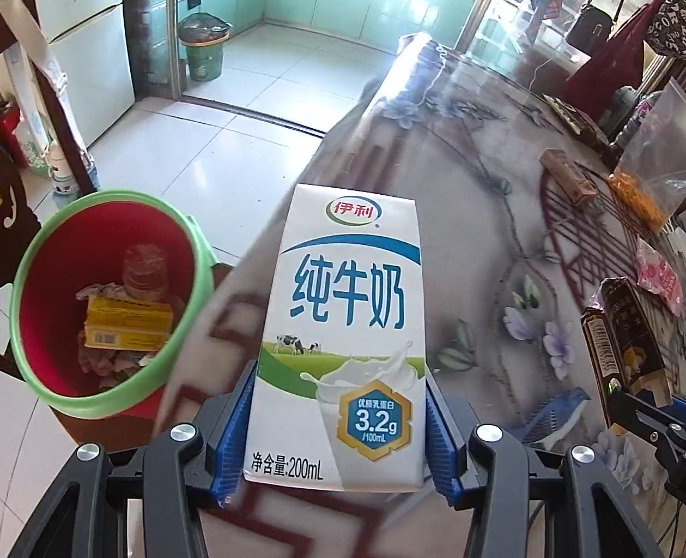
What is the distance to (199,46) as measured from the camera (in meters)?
1.34

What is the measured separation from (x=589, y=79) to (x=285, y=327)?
1236mm

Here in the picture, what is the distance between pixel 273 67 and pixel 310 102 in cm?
47.5

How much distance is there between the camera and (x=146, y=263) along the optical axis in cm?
36.2

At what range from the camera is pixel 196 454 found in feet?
0.23

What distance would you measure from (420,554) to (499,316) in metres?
0.19

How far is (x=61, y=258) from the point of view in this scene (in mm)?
300

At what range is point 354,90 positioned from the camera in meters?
1.74

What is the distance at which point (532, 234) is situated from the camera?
31.0 centimetres

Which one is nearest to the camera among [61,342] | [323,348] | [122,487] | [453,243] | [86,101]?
[122,487]

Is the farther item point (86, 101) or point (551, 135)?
point (86, 101)

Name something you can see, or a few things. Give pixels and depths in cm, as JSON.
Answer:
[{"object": "white-and-blue cardboard milk carton", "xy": [344, 337], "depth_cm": 10.1}, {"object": "green-rimmed red plastic bin", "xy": [103, 301], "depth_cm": 33.9}]

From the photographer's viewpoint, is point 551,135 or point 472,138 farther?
point 551,135

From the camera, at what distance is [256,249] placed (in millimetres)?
249

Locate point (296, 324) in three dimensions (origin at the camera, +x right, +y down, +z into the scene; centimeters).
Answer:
(-1.4, 1.4, 10.2)

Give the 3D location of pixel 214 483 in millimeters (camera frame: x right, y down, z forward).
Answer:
(-29, 46, 62)

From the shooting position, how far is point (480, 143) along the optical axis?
14.72 inches

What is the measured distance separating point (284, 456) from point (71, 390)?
0.35 metres
